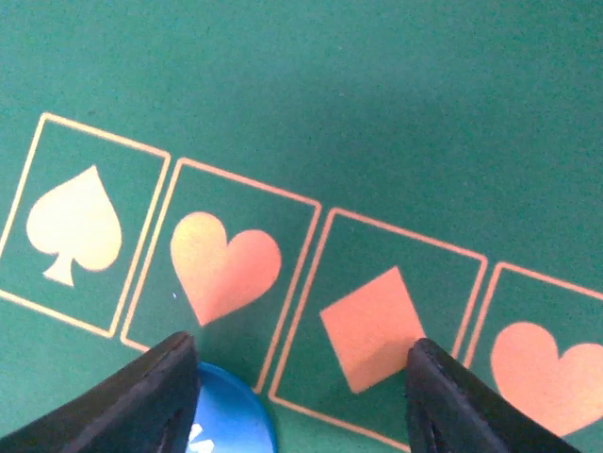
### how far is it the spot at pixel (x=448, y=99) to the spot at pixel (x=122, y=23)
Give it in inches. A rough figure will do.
4 inches

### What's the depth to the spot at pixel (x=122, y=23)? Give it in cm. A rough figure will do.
11 centimeters

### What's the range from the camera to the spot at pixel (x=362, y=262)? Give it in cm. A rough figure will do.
10 centimeters

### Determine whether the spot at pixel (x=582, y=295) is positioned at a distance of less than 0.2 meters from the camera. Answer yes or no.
Yes

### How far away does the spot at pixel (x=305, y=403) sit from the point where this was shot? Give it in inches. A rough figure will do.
4 inches

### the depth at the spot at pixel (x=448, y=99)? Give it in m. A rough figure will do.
0.10 meters

